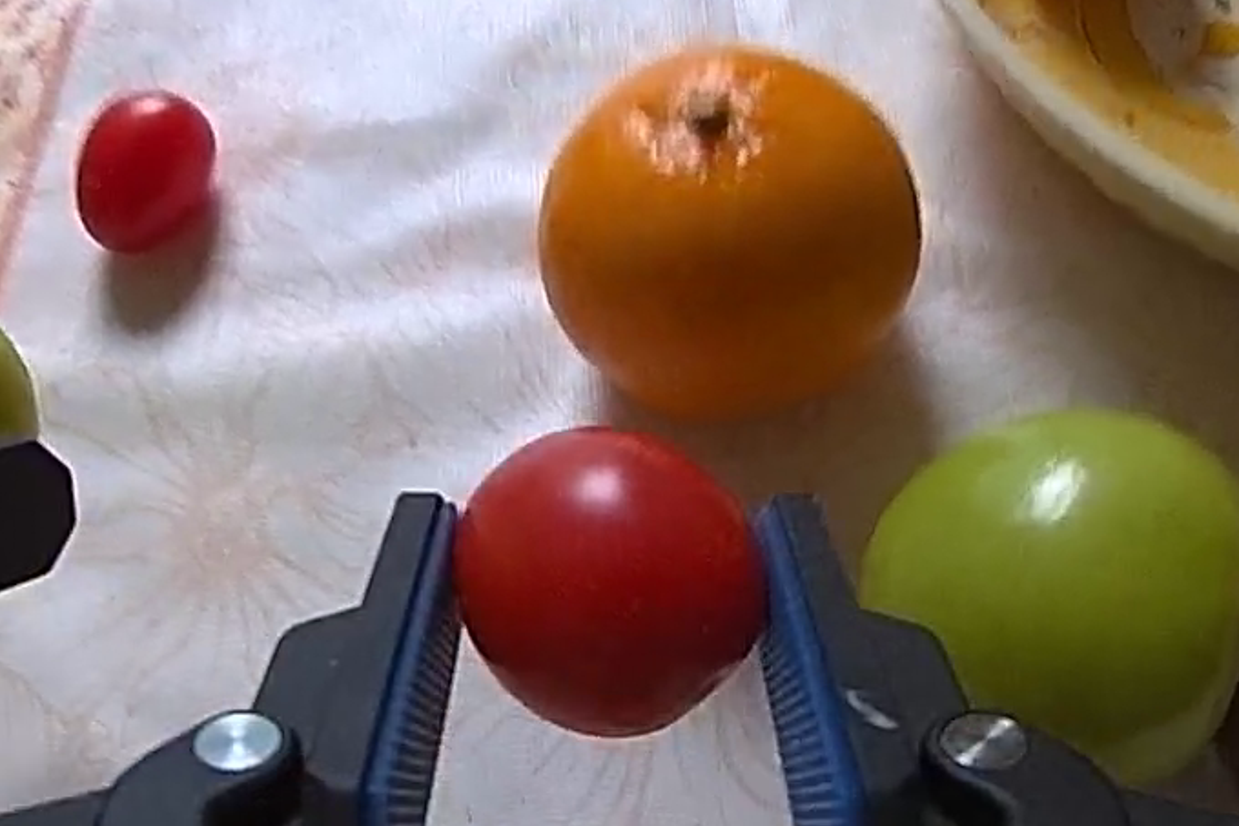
Measuring in pixels up from the bottom edge of the photo, is the orange near <724, 216> at a lesser height than the small red tomato near <613, 595>? Return JSON.
Answer:
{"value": "no"}
Compared with the orange near <724, 216>, is the small red tomato near <613, 595> the object that calls for a wider grip from the robot hand? Return JSON.
Answer:
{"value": "no"}
Would a depth camera at this viewpoint give the small red tomato near <613, 595> a lesser depth reading than the orange near <724, 216>? Return JSON.
Answer:
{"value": "yes"}
